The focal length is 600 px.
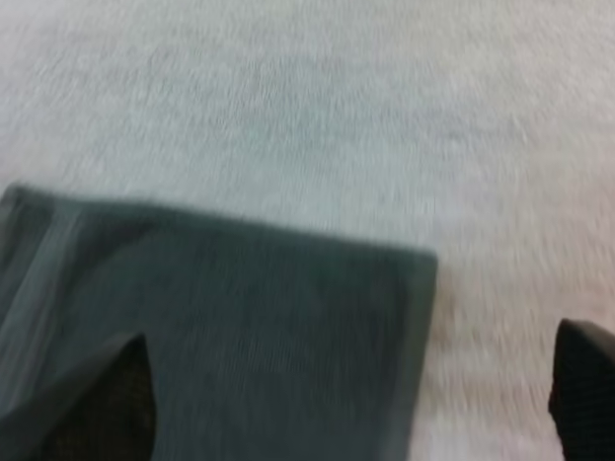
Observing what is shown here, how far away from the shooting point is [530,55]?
0.339 metres

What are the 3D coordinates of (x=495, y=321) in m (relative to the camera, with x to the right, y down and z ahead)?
(0.095, 0.046, 0.304)

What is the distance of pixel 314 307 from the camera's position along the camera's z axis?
32.2cm

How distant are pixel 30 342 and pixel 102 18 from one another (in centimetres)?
21.1

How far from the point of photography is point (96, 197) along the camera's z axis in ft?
1.196

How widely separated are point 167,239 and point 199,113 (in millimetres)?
80

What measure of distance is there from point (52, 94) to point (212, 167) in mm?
123

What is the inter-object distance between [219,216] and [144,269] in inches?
2.07

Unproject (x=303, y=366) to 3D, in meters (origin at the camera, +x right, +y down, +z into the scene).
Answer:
(-0.002, 0.072, 0.315)

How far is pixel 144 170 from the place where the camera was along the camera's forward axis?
1.195 ft

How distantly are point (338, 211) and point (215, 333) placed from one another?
0.095 meters

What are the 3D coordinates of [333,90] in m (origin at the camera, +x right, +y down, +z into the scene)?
(0.015, -0.083, 0.356)

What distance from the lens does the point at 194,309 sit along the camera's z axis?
334mm

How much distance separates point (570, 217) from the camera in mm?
311

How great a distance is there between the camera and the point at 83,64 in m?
0.394

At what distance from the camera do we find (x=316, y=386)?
310 mm

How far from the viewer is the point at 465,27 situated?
351 millimetres

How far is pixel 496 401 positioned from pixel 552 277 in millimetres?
68
